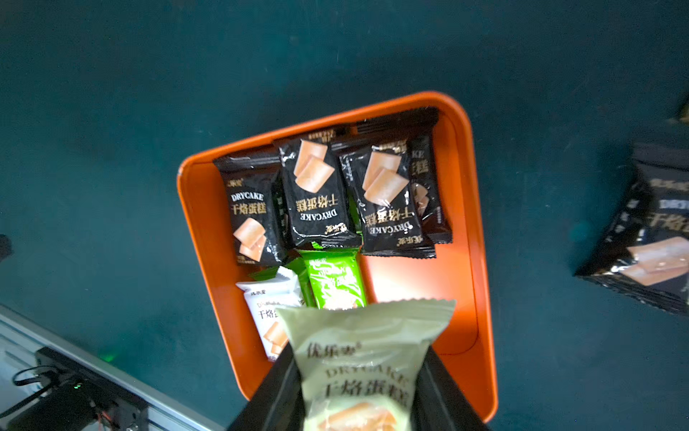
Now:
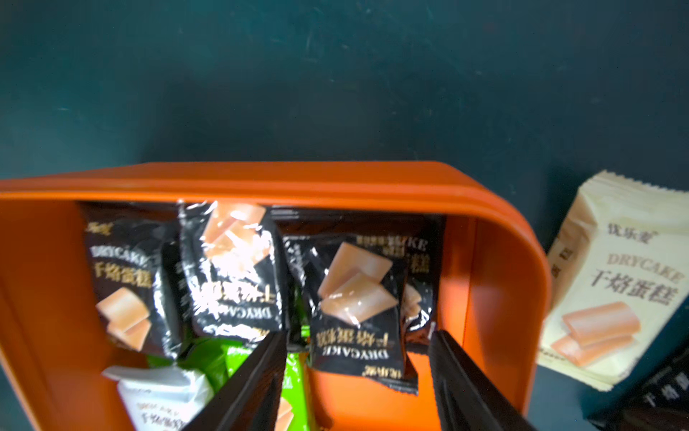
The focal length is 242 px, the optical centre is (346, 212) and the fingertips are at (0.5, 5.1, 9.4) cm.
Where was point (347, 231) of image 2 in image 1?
[374, 145]
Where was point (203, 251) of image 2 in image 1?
[295, 181]
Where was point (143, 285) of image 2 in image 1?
[261, 212]
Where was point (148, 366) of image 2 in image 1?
[260, 281]
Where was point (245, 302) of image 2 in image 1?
[321, 208]
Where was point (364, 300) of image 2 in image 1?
[389, 186]
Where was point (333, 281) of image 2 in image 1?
[370, 177]
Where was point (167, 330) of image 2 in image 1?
[275, 242]
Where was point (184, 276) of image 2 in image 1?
[284, 202]
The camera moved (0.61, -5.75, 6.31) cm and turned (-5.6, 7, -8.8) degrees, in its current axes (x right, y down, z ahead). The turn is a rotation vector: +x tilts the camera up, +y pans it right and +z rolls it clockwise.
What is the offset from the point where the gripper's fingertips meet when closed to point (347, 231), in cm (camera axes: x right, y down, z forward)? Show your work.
Match in image 1: (374, 145)
Lens distortion: small, but non-square pixels can throw off triangulation
Estimated depth ≈ 8.5 cm
Right of the camera = (x − centre x) × depth ÷ focal length = (347 − 346) × 8.5 ÷ 242 = 0.0 cm
Down from the camera = (y − centre y) × depth ÷ focal length = (231 − 212) × 8.5 ÷ 242 = 0.7 cm
Offset = (right, down, depth) − fingertips = (0.0, 0.7, 8.5) − (0.5, 5.1, 9.4) = (-0.5, -4.4, -0.9) cm
Between the fingers? no
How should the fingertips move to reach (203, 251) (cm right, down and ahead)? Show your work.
Match in image 1: (295, 181)
Lens distortion: small
Without the rotation = (295, 181) rotated by (5.6, -7, 8.8) degrees = (269, 145)
Shift in y = 145 − 251 = -106 px
Pixels from centre = 145 − 212 = -67 px
Depth = (focal length × move down − pixels from centre × move ahead) ÷ shift = (242 × (-5.75) − (-67) × 6.31) ÷ (-106) = (-1391.5 − (-422.77)) ÷ (-106) = -968.73 ÷ (-106) = 9.1 cm
Right of the camera = (x − centre x) × depth ÷ focal length = (203 − 346) × 9.1 ÷ 242 = -5.4 cm
Down from the camera = (y − centre y) × depth ÷ focal length = (251 − 212) × 9.1 ÷ 242 = 1.5 cm
Offset = (right, down, depth) − fingertips = (-5.4, 1.5, 9.1) − (0.5, 5.1, 9.4) = (-5.9, -3.6, -0.3) cm
Between the fingers? no
